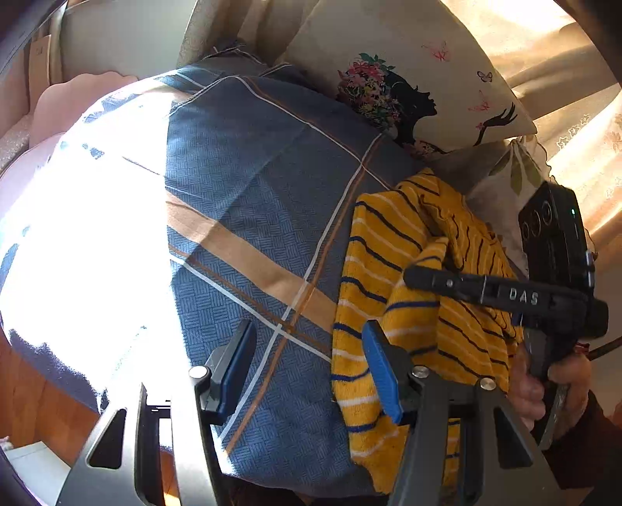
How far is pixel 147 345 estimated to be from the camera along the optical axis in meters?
0.12

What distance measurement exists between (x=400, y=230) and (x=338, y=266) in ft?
0.30

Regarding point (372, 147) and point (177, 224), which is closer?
point (177, 224)

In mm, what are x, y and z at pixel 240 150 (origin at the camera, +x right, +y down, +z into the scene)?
(-69, -109, 211)

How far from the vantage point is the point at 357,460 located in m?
0.13

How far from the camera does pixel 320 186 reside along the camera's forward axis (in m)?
0.24

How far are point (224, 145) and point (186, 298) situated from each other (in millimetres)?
153

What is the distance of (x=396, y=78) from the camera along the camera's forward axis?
0.816 ft

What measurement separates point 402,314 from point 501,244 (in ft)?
1.66

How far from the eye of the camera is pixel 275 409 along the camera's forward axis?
13.4 centimetres

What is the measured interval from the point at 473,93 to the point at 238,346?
0.40 m

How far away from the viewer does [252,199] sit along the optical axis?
19.5 cm

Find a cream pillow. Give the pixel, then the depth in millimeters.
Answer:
(408, 70), 229 millimeters

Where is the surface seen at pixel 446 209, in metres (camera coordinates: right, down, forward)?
(0.205, -0.079, 0.313)

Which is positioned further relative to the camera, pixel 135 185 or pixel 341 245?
pixel 341 245

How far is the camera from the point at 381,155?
12.87 inches

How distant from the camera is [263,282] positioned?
170 mm

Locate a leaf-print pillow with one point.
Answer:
(509,175)

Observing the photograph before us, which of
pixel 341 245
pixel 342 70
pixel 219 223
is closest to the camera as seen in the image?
pixel 219 223

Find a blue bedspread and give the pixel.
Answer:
(264, 187)
